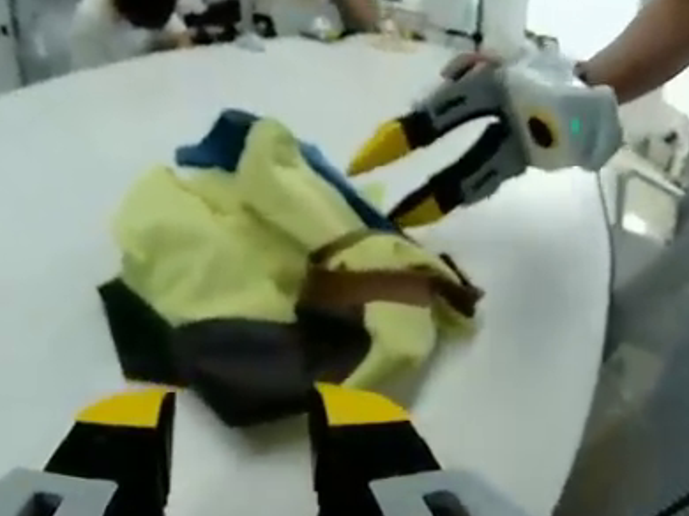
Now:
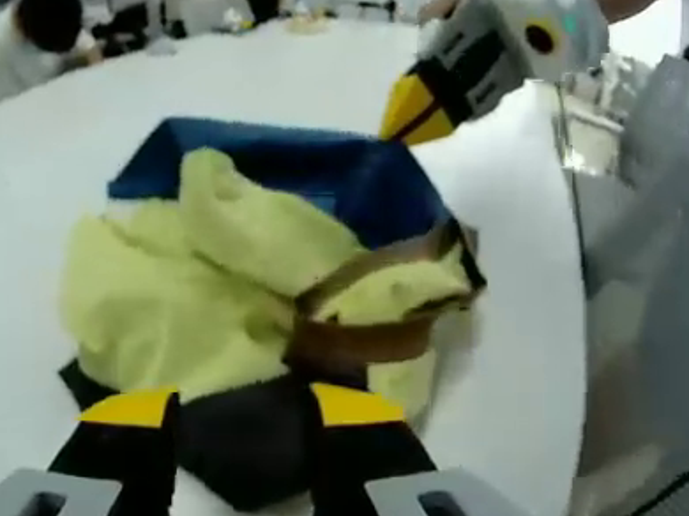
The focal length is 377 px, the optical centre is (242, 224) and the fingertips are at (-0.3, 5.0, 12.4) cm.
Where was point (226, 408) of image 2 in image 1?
[236, 334]
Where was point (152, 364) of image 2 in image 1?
[182, 284]
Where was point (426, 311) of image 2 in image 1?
[425, 272]
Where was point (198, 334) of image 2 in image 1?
[228, 271]
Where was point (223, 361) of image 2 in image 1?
[243, 296]
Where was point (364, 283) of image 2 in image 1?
[371, 240]
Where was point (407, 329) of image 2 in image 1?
[406, 280]
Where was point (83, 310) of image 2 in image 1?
[136, 227]
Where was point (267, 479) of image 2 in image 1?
[269, 403]
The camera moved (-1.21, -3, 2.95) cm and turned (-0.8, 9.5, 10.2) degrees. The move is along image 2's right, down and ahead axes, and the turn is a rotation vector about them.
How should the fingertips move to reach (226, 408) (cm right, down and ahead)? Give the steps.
In image 1: (236, 334)
Lens distortion: too large to triangulate
Depth by eye ≈ 15.8 cm
Right of the camera ≈ -0.7 cm
Down from the camera ≈ 8.4 cm
From the fingertips = (right, down, depth) − fingertips = (-0.7, 8.4, 15.8) − (-0.3, 5.0, 12.4) = (-0.4, 3.4, 3.4) cm
If I closed now, would that point be between the fingertips? no
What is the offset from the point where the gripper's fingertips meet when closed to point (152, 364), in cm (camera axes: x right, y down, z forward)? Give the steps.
In image 1: (182, 284)
Lens distortion: too large to triangulate
Depth by eye ≈ 17.5 cm
Right of the camera ≈ -4.5 cm
Down from the camera ≈ 7.0 cm
From the fingertips = (right, down, depth) − fingertips = (-4.5, 7.0, 17.5) − (-0.3, 5.0, 12.4) = (-4.2, 2.0, 5.1) cm
If I closed now, would that point be between the fingertips? no
